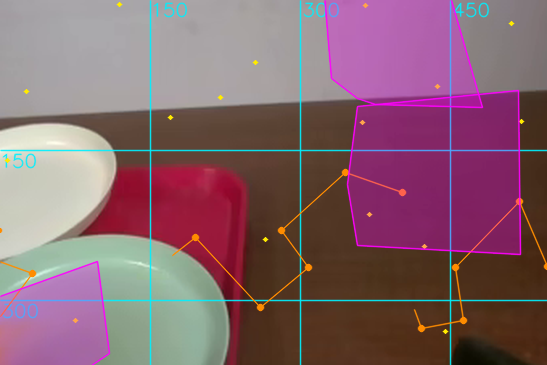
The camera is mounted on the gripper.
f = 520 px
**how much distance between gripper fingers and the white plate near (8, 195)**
The white plate near (8, 195) is 40.8 cm away.

